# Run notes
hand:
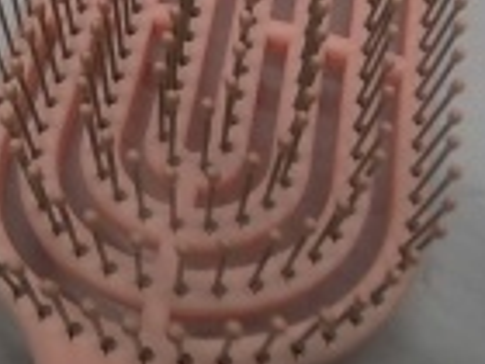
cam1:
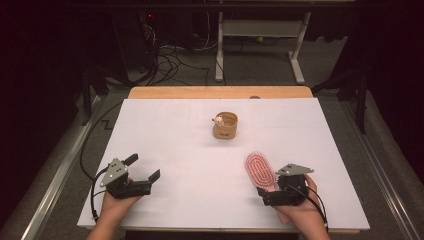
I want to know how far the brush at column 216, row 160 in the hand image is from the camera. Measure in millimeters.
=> approx. 112 mm
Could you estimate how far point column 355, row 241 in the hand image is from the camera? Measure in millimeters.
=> approx. 110 mm
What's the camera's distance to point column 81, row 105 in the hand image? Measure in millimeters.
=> approx. 116 mm
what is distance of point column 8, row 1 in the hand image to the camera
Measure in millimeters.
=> approx. 138 mm
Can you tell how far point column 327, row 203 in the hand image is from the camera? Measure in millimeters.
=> approx. 113 mm
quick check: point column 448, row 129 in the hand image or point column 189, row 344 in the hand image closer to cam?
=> point column 189, row 344 in the hand image
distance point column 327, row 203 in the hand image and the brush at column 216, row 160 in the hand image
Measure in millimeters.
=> approx. 17 mm
